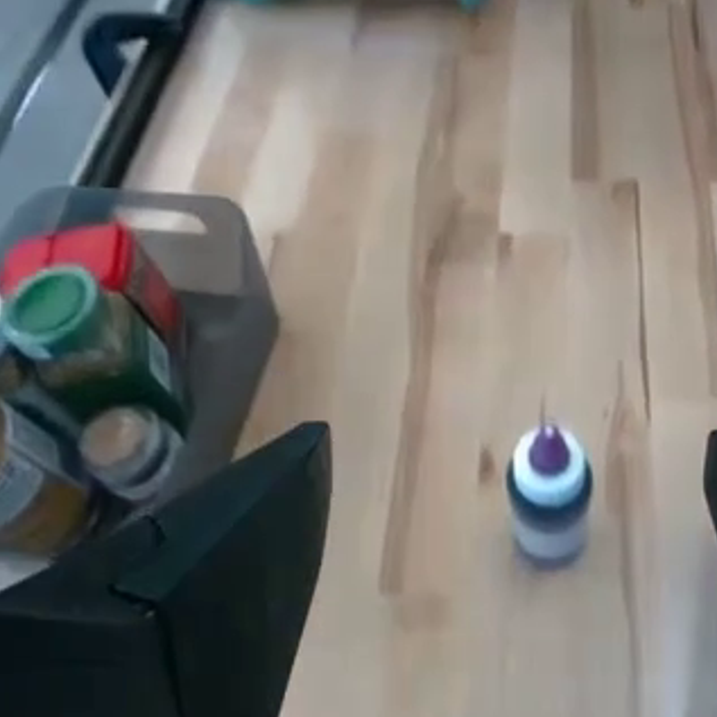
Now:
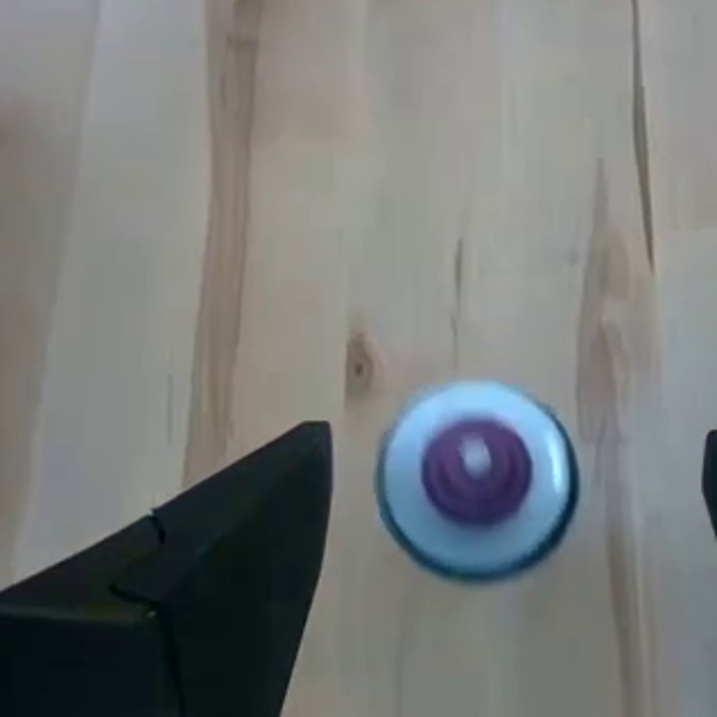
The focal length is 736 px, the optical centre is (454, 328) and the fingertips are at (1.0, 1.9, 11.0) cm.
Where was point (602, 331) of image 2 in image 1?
[620, 455]
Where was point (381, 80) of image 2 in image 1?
[501, 316]
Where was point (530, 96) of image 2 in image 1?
[582, 325]
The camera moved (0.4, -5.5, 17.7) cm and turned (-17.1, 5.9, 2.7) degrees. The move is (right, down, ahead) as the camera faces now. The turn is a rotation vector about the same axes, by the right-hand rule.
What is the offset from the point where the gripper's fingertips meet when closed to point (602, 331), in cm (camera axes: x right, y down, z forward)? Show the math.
Same point in image 1: (620, 455)
Lens distortion: small
With the camera's turn undone = (620, 455) rotated by (17.1, -5.9, -2.7) degrees = (541, 227)
Shift in y = 227 - 331 = -104 px
Pixels from centre = 227 - 328 = -101 px
Depth = (focal length × move down - pixels from centre × move ahead) / shift = (736 × (-5.5) - (-101) × 17.7) / (-104) = (-4048 - (-1787.7)) / (-104) = -2260.3 / (-104) = 21.7 cm
Right of the camera = (x - centre x) × depth / focal length = (602 - 454) × 21.7 / 736 = 4.4 cm
Down from the camera = (y - centre y) × depth / focal length = (331 - 328) × 21.7 / 736 = 0.1 cm
From the fingertips = (right, down, depth) - fingertips = (4.4, 0.1, 21.7) - (1.0, 1.9, 11.0) = (3.4, -1.8, 10.7) cm
Between the fingers? no
